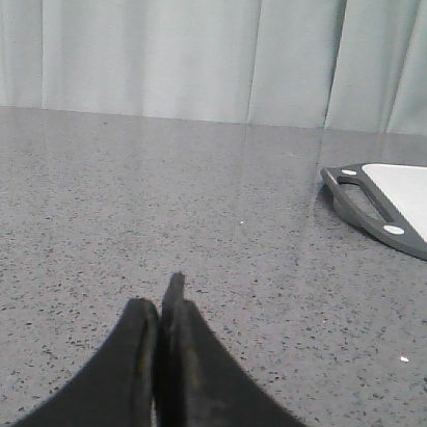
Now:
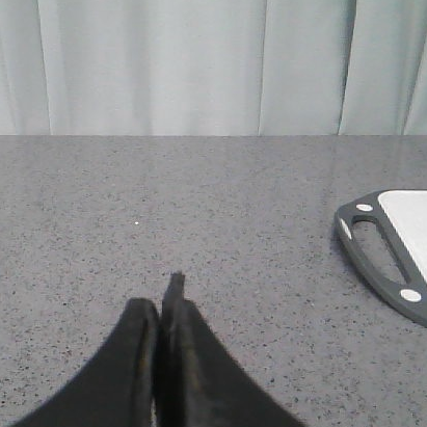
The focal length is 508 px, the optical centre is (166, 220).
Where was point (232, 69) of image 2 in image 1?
[225, 55]
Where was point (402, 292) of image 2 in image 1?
[386, 227]
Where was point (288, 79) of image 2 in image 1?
[278, 69]
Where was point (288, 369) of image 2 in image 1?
[271, 274]
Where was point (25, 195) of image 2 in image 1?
[13, 147]
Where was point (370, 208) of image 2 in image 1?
[354, 173]
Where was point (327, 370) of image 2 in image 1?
[311, 277]
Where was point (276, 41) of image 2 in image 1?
[269, 30]
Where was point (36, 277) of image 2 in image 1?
[20, 201]
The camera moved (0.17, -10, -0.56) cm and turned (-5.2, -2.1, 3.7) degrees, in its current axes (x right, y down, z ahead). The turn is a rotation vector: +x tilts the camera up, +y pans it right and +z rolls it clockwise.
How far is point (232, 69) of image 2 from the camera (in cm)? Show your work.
Same point in image 1: (225, 55)
Lens distortion: small
With the camera's turn undone = (225, 55) rotated by (5.2, 2.1, -3.7) degrees = (234, -3)
Parallax in y = -3 - 69 = -72 px
Pixels from centre = -3 - 220 = -223 px
Depth = (focal length * move down - pixels from centre * move ahead) / parallax = (508 * (-10) - (-223) * (-0.56)) / (-72) = (-5080 - 124.88) / (-72) = -5204.88 / (-72) = 72.3 cm
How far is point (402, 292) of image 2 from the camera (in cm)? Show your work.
Same point in image 1: (386, 227)
Lens distortion: small
With the camera's turn undone = (386, 227) rotated by (5.2, 2.1, -3.7) degrees = (408, 165)
Parallax in y = 165 - 292 = -127 px
Pixels from centre = 165 - 220 = -55 px
Depth = (focal length * move down - pixels from centre * move ahead) / parallax = (508 * (-10) - (-55) * (-0.56)) / (-127) = (-5080 - 30.8) / (-127) = -5110.8 / (-127) = 40.2 cm
